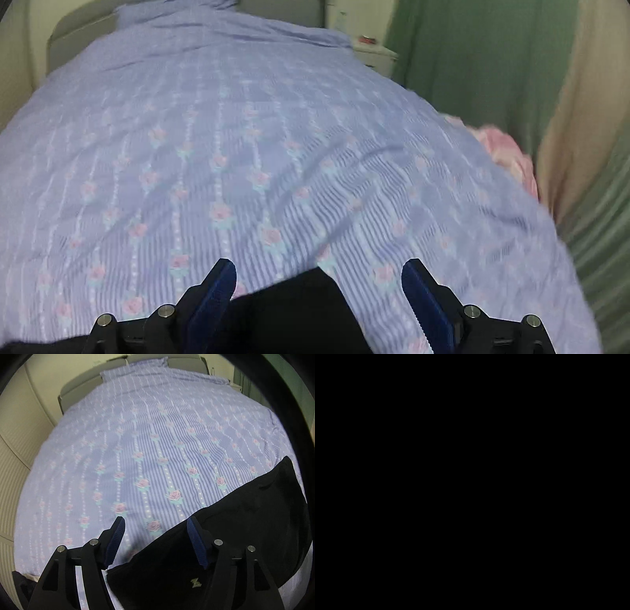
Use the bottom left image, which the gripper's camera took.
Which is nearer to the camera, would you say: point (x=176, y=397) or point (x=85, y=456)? point (x=85, y=456)
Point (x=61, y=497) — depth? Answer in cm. 26.2
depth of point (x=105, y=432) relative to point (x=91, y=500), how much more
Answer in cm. 12.0
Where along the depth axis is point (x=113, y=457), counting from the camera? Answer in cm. 28.9
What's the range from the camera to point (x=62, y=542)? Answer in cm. 20.4
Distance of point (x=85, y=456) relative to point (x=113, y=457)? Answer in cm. 11.6
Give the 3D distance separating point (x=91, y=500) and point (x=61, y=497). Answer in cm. 12.7
